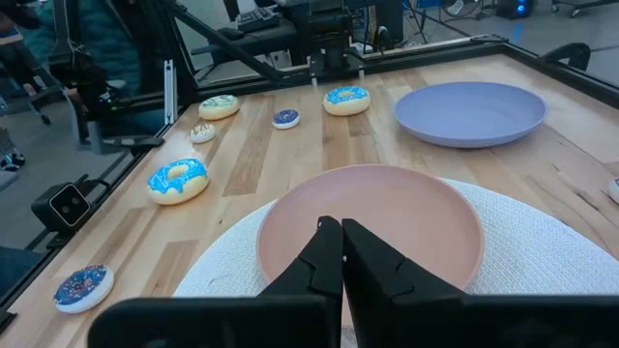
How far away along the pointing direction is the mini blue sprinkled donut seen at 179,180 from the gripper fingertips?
28.3 centimeters
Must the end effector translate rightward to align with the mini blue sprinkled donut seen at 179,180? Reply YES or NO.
NO
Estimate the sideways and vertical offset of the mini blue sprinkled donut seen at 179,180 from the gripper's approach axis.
left: 17.8 centimeters, down: 9.0 centimeters
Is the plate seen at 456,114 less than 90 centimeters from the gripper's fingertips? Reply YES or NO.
YES
